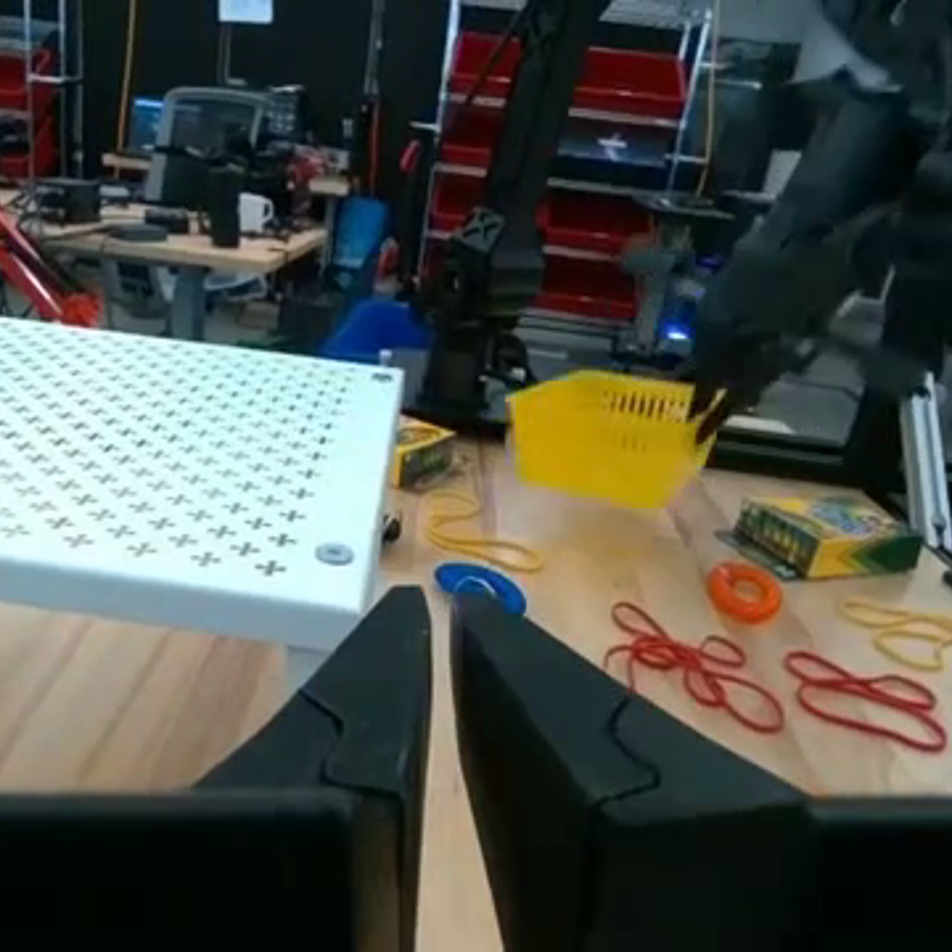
Distance (the white perforated board seen at 107,474, the yellow-and-green cardboard crayon box seen at 836,538): 497 mm
the yellow-and-green cardboard crayon box seen at 836,538 size along longest axis: 116 mm
the yellow-and-green cardboard crayon box seen at 836,538 observed depth: 563 mm
sensor-to-white perforated board seen at 107,474 distance: 257 mm
distance camera to the yellow basket seen at 606,427: 564 mm
